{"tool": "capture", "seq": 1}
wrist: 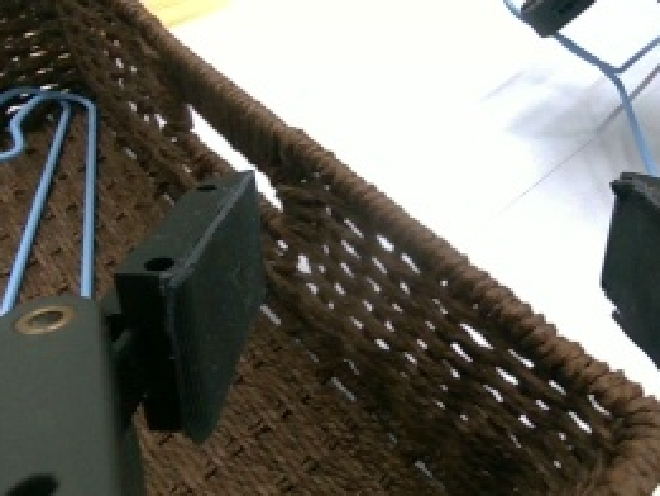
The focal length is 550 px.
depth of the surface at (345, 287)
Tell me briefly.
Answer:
The surface at (345, 287) sits about 20.4 cm away.
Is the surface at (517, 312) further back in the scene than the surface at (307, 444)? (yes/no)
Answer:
no
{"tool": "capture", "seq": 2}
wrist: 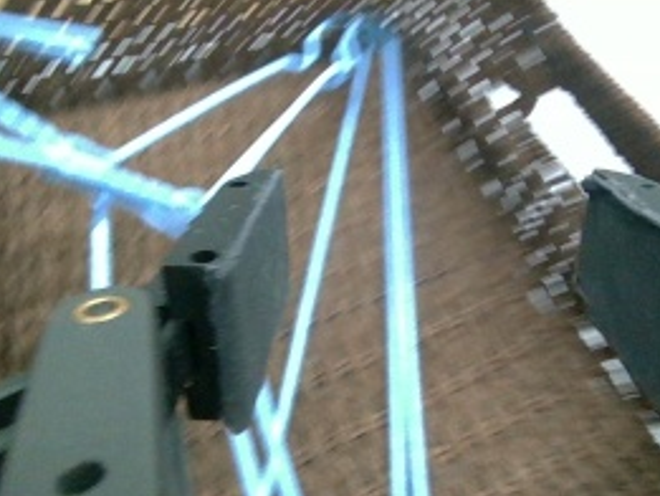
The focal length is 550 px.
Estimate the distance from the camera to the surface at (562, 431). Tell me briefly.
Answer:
I'd estimate 23.5 cm.
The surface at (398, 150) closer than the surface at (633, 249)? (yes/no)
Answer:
no
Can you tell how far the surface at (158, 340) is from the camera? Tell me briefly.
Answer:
That's 7.3 cm.
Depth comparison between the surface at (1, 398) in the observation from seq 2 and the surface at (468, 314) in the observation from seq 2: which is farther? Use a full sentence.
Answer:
The surface at (468, 314) in the observation from seq 2 sits farther back.
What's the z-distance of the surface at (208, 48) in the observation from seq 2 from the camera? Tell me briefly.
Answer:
It's 33.9 cm away.
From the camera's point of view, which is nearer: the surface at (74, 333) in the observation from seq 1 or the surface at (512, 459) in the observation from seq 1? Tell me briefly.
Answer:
It's the surface at (74, 333) in the observation from seq 1.
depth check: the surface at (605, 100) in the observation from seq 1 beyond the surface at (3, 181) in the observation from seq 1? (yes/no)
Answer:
yes
